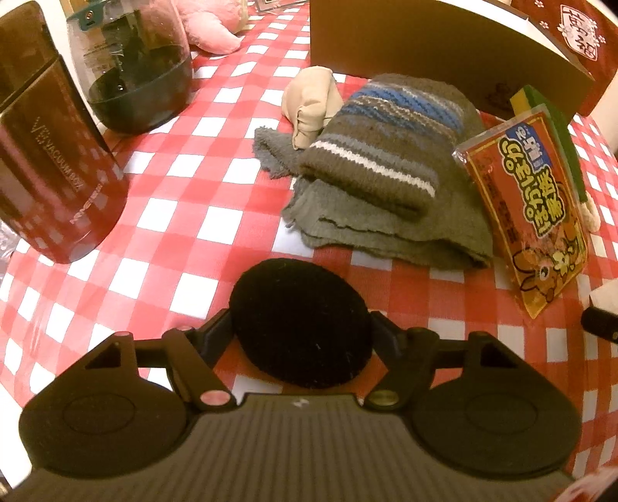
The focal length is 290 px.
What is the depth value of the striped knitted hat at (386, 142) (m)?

It's about 0.168 m away.

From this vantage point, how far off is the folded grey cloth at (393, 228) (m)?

I'd estimate 0.165 m.

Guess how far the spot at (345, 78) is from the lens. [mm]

Maybe 290 mm.

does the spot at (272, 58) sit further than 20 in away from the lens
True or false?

False

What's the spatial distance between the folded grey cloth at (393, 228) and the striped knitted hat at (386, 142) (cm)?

They're about 5.5 cm apart.

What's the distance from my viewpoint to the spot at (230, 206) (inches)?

It's roughly 8.3 in from the lens.

